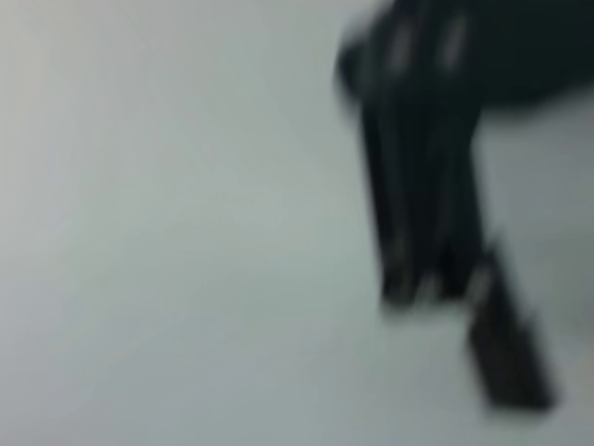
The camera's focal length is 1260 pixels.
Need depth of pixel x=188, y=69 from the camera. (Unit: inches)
14.9 inches

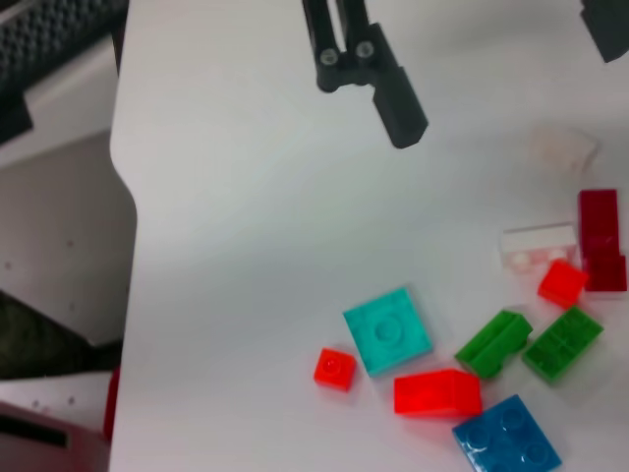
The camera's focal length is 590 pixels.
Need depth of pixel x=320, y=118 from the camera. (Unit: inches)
13.5 inches

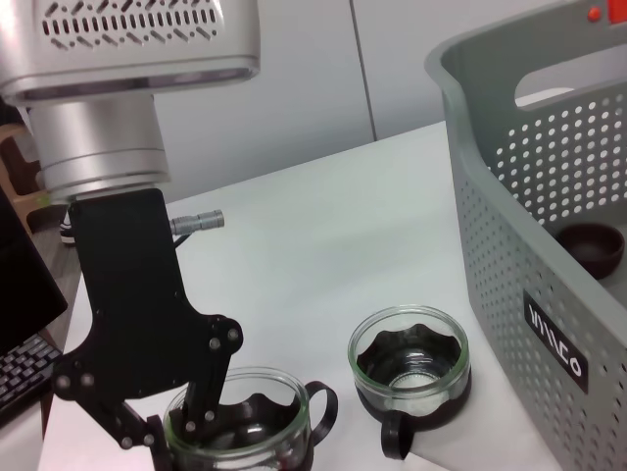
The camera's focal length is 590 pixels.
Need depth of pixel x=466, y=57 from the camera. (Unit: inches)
14.7 inches

